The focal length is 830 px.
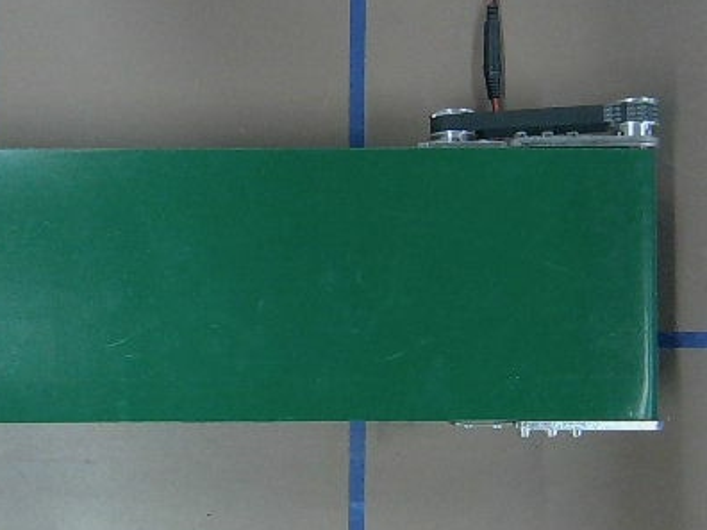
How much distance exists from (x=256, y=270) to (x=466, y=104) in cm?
18.1

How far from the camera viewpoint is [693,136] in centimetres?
53.8

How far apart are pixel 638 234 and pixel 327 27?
0.226 metres

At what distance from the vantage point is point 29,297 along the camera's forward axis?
1.430 feet

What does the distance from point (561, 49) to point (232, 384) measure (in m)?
0.295

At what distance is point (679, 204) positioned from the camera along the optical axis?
0.535 metres

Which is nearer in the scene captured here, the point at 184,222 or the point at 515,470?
the point at 184,222

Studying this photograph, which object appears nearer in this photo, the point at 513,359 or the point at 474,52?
the point at 513,359

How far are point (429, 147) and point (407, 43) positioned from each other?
0.099 meters

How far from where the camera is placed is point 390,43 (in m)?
0.528

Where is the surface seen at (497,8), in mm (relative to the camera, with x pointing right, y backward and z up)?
(89, -533, 161)

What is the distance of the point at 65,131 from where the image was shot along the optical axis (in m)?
0.509

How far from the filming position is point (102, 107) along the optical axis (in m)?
0.512

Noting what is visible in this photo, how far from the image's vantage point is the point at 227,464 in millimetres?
503

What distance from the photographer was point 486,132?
479 millimetres

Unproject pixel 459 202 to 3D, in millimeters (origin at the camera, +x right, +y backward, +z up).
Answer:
(57, -455, 34)

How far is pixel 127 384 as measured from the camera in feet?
1.426

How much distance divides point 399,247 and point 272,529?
19.5cm

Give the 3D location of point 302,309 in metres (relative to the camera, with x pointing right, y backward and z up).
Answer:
(-0.028, -0.446, -0.024)

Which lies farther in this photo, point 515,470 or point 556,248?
point 515,470

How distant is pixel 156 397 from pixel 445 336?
0.159 m
